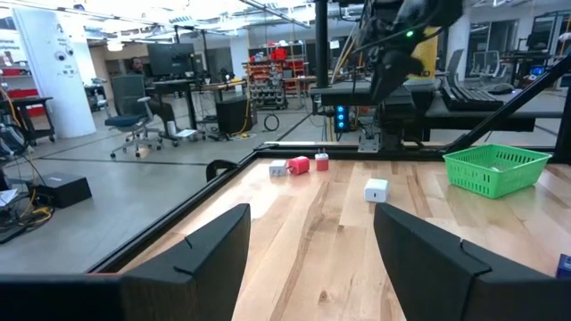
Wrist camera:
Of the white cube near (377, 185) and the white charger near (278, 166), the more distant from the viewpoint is the white charger.
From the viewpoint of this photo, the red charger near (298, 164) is 674 mm away.
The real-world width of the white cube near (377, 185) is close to 38 mm.
